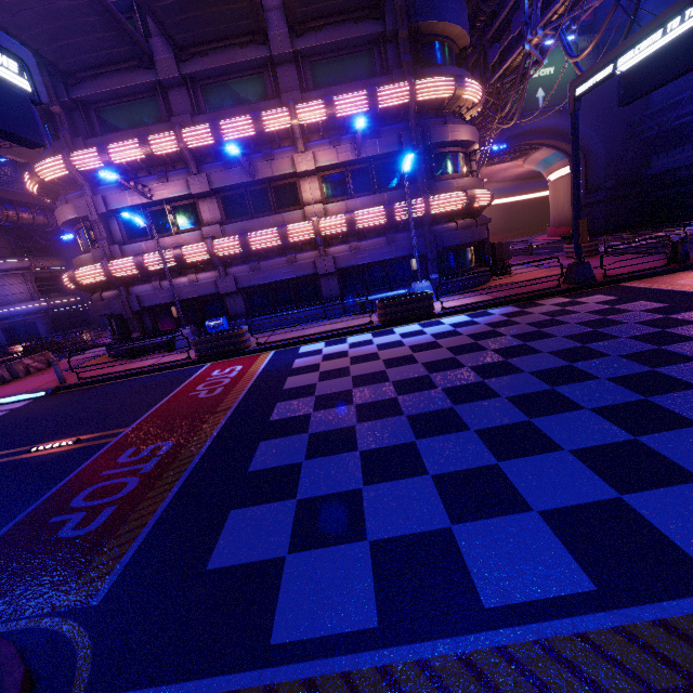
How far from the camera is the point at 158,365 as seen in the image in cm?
1437

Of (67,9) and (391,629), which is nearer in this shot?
(391,629)

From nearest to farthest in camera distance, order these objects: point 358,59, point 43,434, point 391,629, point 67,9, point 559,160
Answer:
point 391,629, point 43,434, point 67,9, point 358,59, point 559,160

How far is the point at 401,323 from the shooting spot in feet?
45.1

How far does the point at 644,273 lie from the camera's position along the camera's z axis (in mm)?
13461

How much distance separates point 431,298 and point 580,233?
20.6ft

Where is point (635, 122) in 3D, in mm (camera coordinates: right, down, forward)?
(29539, -22888, 35469)

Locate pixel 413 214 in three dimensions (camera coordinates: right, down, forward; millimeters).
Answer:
(3081, -6087, 16031)

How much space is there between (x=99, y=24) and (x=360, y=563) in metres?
19.2

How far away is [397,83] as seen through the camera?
1468 centimetres

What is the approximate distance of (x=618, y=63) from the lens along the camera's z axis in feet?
34.3

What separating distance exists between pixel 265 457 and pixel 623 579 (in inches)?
187

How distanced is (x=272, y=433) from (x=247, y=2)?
16.2m

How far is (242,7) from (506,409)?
1723 centimetres

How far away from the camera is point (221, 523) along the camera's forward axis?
450 centimetres

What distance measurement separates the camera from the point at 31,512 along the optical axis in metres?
5.64

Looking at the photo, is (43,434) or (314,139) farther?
(314,139)

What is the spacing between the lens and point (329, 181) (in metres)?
16.9

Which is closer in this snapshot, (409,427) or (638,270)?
(409,427)

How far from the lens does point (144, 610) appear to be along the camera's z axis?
3477mm

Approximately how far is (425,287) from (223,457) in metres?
12.5

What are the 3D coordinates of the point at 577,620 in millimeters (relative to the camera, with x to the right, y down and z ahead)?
(1768, 2100, 2650)

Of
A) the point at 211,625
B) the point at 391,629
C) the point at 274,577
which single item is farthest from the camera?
the point at 274,577
